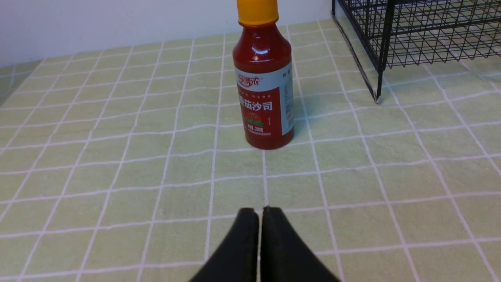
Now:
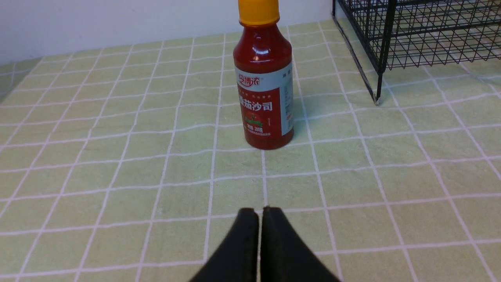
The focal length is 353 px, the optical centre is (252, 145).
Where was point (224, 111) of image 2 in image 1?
[225, 111]
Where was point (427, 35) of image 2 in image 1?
[427, 33]
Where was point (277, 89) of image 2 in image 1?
[277, 89]
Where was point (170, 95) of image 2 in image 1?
[170, 96]
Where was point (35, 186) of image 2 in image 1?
[36, 188]
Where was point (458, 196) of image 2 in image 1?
[459, 195]
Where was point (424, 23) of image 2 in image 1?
[424, 21]
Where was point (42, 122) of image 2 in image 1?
[43, 124]
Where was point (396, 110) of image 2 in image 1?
[397, 108]
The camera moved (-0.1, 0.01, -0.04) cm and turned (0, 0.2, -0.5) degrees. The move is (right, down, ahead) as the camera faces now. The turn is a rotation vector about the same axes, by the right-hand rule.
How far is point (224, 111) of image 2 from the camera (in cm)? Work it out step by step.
In image 1: (225, 111)
Lens distortion: small
Corrected for the turn = (225, 111) rotated by (0, -0.2, 0.5) degrees = (224, 111)
Disparity in x = 224 − 224 = 0 px, too small to triangulate
Estimated depth ≈ 40.4 cm
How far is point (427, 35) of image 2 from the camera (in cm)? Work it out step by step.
In image 1: (427, 33)
Lens distortion: small
Corrected for the turn = (427, 33) rotated by (0, -0.2, 0.5) degrees = (426, 35)
Disparity in x = 426 − 427 = -1 px, too small to triangulate
Estimated depth ≈ 48.2 cm
